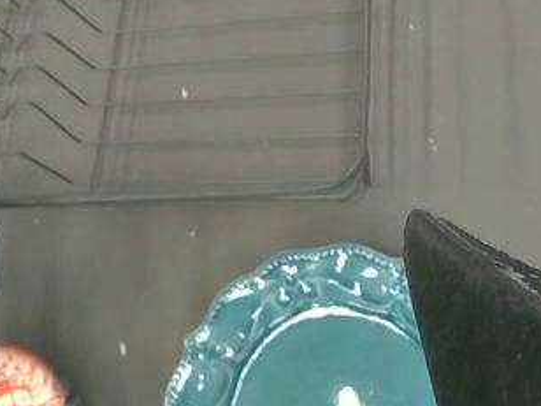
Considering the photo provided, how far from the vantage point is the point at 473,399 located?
4.66 inches

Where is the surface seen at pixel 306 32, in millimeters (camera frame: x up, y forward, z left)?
(123, 489, -25)

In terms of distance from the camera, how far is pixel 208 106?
49.6cm

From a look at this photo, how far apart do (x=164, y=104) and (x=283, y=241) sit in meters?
0.14

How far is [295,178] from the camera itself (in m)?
0.46

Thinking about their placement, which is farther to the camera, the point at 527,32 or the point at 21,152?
the point at 21,152

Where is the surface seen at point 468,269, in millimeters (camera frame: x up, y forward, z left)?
(-11, 119, -33)

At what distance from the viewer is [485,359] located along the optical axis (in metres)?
0.11

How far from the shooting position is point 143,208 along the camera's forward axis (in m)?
0.49

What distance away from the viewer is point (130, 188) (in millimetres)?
497

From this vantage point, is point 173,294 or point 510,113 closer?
point 510,113

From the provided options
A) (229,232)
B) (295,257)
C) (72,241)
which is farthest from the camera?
(72,241)

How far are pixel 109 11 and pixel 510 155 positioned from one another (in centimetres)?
32.6

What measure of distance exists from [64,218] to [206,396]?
6.87 inches

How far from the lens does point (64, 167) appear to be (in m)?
0.52

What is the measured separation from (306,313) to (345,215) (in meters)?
0.07

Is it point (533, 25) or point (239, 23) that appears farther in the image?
point (239, 23)

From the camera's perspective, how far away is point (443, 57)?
0.46m

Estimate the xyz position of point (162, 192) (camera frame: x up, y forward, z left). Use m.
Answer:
(0.008, 0.490, 0.078)

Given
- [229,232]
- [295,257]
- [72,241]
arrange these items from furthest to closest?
[72,241]
[229,232]
[295,257]

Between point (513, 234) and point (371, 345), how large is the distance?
10.5 cm

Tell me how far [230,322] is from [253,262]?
0.148 ft

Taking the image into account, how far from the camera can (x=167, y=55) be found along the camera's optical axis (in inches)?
20.37
